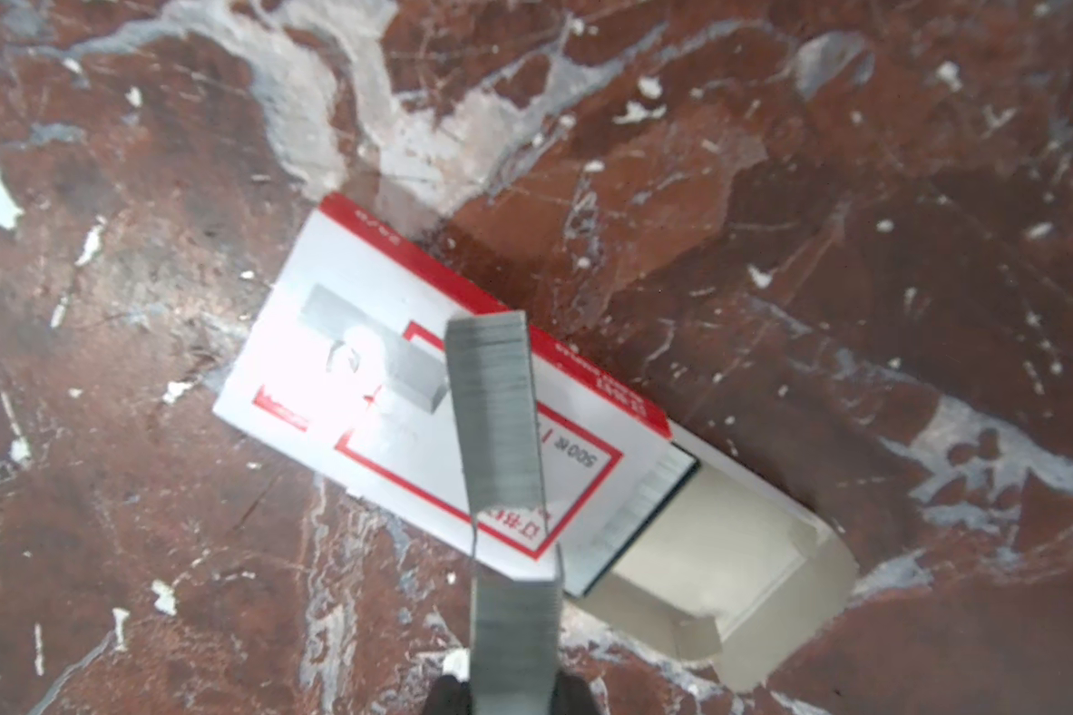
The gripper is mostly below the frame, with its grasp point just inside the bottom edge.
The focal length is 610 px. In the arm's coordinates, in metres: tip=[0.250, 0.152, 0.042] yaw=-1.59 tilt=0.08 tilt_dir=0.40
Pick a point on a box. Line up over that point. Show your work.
Box: at (697, 558)
Where the gripper would land: (496, 703)
Offset right in the image ~ 0.040 m
Offset up in the image ~ -0.002 m
Image right, in the arm's axes = (cos(yaw), sin(yaw)) = (cos(-1.59), sin(-1.59)) = (-0.019, -1.000)
Image up, in the arm's axes = (-sin(yaw), cos(yaw)) = (1.000, -0.019)
Move = offset right * image right + offset up * image up = 0.040 * (-0.019, -1.000) + (-0.002) * (1.000, -0.019) = (-0.003, -0.040) m
New position = tip + move = (0.250, 0.152) + (-0.003, -0.040) = (0.247, 0.112) m
Distance to move = sqrt((-0.003)**2 + (-0.040)**2) = 0.040 m
Lined up before moving (within 0.02 m)? 0.040 >= 0.02, so no
